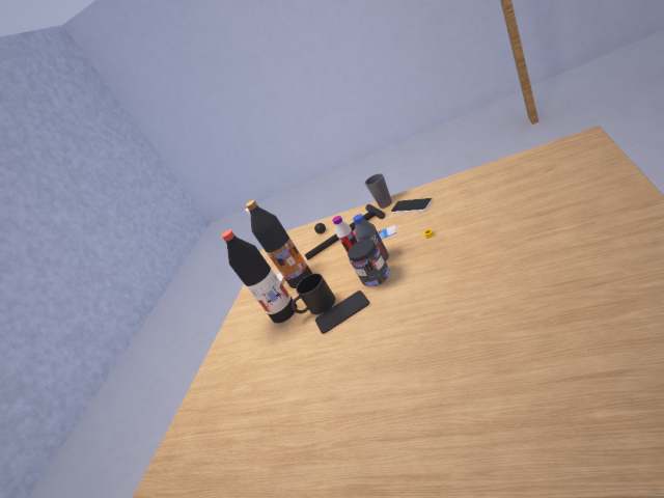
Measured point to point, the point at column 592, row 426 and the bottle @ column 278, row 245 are 88cm apart.
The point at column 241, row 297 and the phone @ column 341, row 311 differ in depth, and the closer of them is the phone @ column 341, row 311.
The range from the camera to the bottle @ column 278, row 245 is 124cm.
